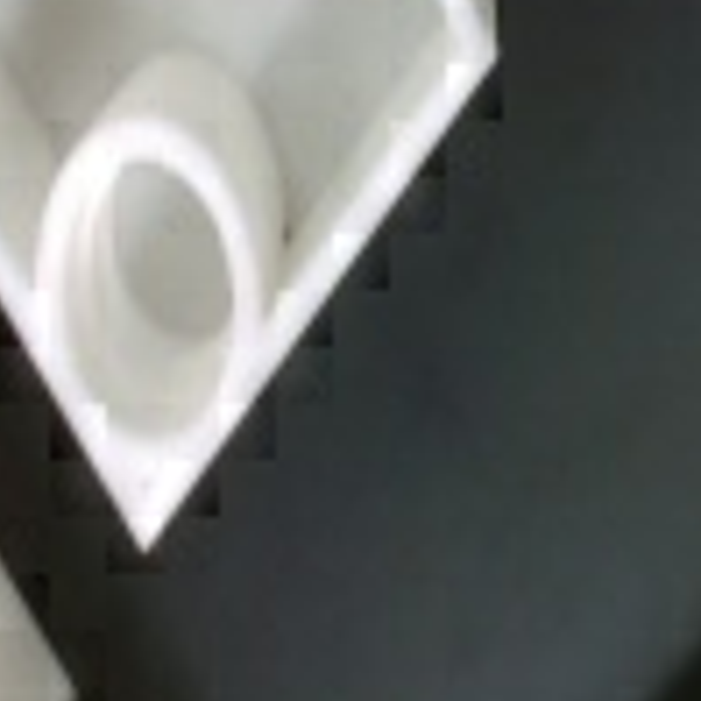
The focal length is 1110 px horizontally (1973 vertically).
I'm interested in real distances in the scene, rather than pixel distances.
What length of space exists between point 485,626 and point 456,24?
7.6 centimetres

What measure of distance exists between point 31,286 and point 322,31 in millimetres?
50

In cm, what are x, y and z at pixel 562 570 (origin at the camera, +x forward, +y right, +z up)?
(20.6, 3.9, -2.3)

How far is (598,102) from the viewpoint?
18.9 centimetres

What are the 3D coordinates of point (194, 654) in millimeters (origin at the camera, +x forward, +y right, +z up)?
(216, -28, -31)

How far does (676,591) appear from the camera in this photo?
205 mm

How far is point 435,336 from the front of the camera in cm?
20.0

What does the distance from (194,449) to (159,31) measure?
4.2cm

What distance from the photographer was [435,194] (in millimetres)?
195

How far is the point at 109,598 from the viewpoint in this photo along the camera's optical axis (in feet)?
0.707

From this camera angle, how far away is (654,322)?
195 mm

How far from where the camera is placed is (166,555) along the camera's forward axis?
8.36 inches

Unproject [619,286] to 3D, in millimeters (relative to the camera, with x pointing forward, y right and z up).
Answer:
(195, 48, 6)

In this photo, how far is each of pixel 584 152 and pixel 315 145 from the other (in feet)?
0.152

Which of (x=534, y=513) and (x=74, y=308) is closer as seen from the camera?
(x=74, y=308)

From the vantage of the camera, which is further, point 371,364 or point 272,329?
point 371,364

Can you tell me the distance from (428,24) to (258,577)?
0.067 metres

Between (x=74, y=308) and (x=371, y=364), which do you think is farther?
(x=371, y=364)

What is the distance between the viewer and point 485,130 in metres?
0.192

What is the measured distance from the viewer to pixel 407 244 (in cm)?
19.7
